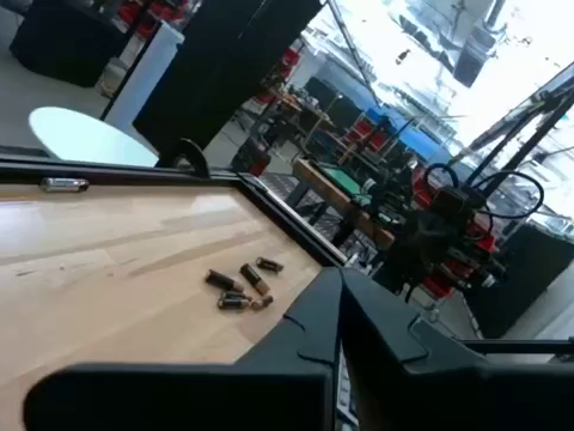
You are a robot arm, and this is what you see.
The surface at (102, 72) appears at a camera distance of 11.2 feet.
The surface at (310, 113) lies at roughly 14.0 feet from the camera.
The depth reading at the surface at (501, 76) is 13.2 feet.
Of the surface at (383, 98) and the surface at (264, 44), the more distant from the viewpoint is the surface at (383, 98).
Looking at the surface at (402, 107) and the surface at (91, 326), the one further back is the surface at (402, 107).
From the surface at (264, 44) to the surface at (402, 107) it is 7.7 feet.
